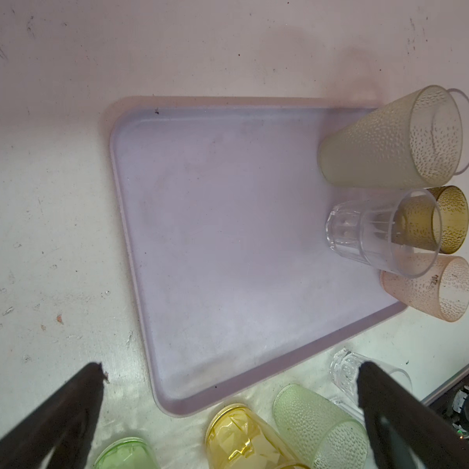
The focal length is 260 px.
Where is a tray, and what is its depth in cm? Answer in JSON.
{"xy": [249, 297], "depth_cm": 28.6}
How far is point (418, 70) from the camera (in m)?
0.39
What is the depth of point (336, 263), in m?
0.34
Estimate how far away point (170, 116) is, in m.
0.24
